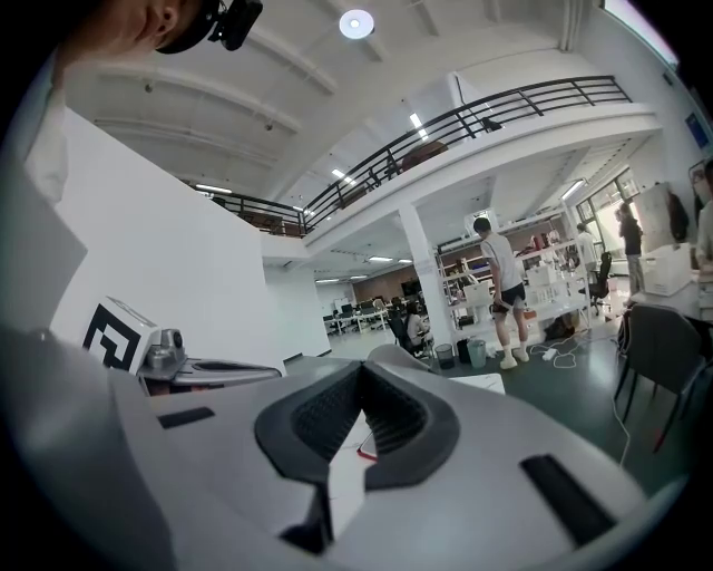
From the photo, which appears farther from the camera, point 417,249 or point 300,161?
point 300,161

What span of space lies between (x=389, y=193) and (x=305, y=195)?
17.445 feet

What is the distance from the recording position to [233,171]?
13.939ft

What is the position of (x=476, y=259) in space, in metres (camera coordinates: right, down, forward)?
(4.336, -0.834, 5.601)

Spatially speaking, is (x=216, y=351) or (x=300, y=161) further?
(x=300, y=161)

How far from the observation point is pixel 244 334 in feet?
3.545

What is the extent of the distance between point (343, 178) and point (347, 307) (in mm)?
4374

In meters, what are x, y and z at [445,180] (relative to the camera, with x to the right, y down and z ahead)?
(1.153, -1.391, 1.971)

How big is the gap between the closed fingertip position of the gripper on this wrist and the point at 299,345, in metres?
4.870

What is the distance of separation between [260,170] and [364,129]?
372.1cm

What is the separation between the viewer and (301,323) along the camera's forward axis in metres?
4.557

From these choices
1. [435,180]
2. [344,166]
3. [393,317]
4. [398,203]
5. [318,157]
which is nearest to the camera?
[435,180]

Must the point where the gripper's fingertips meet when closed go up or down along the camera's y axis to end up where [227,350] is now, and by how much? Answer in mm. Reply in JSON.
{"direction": "down", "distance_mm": 425}

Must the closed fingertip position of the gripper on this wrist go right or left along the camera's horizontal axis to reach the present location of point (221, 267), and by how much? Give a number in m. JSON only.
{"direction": "left", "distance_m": 1.063}

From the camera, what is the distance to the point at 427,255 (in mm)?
2254

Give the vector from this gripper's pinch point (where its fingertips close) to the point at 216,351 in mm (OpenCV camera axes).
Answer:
(-945, 412, 756)

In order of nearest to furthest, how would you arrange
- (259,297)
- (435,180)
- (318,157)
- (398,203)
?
(259,297) → (435,180) → (398,203) → (318,157)

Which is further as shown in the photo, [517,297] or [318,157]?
[318,157]

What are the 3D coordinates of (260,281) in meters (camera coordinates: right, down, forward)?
(-0.876, 0.001, 1.336)

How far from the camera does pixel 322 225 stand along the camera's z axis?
128.98 inches

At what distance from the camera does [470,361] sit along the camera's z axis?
5.929ft

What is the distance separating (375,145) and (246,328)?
6385 mm

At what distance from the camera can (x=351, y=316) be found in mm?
6154

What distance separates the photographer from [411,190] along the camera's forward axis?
226.4cm

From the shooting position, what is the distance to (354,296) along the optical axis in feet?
23.137

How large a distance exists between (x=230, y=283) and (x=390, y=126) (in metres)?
5.971

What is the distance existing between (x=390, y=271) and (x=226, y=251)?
21.491ft
